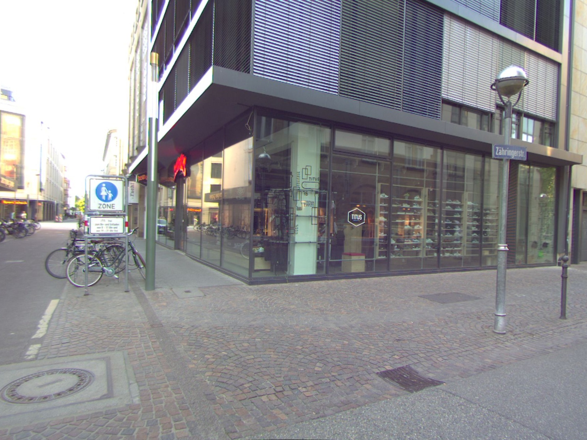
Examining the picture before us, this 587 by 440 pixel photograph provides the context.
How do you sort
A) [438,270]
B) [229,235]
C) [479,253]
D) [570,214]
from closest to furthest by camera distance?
[438,270] → [479,253] → [570,214] → [229,235]

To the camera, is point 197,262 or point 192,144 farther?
point 192,144

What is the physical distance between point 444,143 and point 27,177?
6671 cm

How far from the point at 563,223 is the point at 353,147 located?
10.3 m

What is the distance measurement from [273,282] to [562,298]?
20.2 ft

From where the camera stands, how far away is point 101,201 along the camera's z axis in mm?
6826

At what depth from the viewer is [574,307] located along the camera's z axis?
274 inches

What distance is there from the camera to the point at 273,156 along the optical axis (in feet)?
44.8

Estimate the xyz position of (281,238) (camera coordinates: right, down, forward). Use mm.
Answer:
(-314, 459, 9125)

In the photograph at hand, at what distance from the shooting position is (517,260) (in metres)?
15.0

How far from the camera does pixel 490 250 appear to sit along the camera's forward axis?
12.6 m

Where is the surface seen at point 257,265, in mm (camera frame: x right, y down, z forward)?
(-954, 1140, 9479)

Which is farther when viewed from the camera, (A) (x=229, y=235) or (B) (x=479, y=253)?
(A) (x=229, y=235)

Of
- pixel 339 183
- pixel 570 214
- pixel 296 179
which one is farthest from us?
pixel 339 183

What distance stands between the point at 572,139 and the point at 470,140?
7.47 m

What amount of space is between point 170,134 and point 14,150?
200 feet

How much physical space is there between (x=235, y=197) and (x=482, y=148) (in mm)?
8454

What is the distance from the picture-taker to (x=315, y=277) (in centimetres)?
873

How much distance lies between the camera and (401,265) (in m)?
10.7

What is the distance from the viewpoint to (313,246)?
9247 mm

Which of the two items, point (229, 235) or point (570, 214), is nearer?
point (570, 214)

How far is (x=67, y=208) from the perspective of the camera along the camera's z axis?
21.3ft

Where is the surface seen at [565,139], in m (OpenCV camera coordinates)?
(10.95, -3.12, 14.58)
